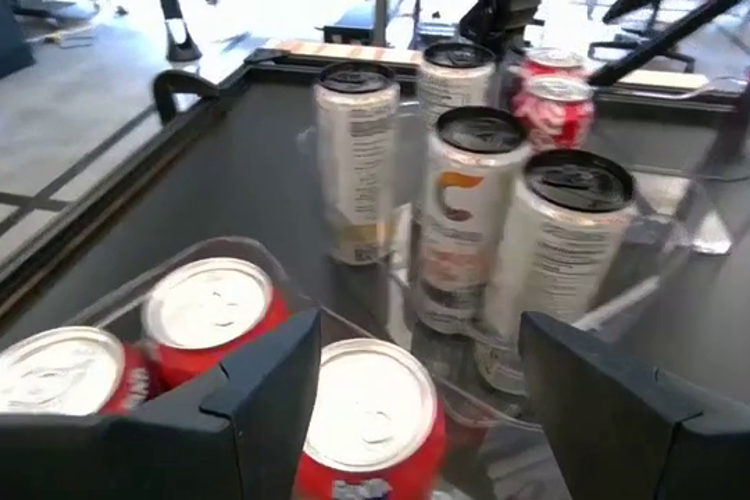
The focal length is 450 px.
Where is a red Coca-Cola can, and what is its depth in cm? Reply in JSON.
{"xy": [214, 304], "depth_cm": 20.2}
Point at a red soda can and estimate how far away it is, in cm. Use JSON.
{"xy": [547, 61], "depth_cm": 41.4}
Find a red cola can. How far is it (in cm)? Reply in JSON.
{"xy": [72, 374], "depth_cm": 17.5}
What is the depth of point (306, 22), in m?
3.409
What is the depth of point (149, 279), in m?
0.388
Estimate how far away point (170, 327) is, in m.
0.195
